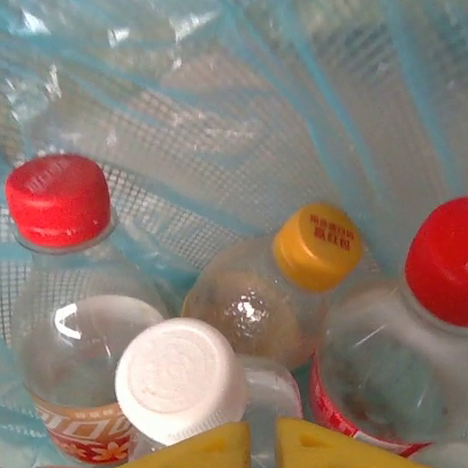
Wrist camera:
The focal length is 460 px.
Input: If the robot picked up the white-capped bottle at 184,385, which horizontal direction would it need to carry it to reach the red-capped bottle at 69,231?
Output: Left
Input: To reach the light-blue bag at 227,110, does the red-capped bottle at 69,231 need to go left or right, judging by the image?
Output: Right
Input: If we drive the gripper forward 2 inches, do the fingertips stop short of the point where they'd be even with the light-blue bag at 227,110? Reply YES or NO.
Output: YES
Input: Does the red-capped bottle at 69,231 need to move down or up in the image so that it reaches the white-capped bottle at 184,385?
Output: Down
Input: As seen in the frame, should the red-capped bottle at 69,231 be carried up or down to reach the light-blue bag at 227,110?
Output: Up
